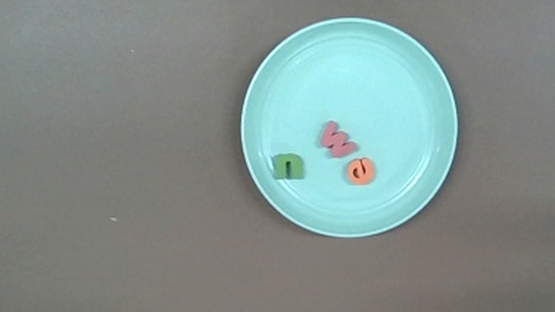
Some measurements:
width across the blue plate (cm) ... 19.7
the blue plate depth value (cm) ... 52.7
